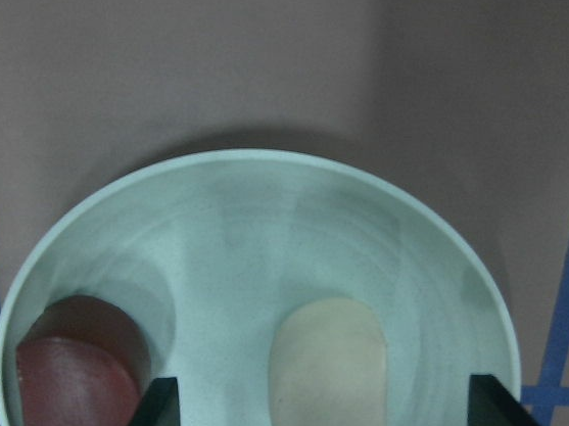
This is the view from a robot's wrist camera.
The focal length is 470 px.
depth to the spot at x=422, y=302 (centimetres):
18.9
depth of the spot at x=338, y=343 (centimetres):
15.9
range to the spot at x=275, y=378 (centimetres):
16.7
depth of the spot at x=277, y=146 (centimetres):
18.0
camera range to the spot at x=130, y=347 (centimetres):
17.6
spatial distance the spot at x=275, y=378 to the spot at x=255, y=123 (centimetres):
9.3
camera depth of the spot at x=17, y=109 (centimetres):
17.7
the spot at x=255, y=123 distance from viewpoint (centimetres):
17.7
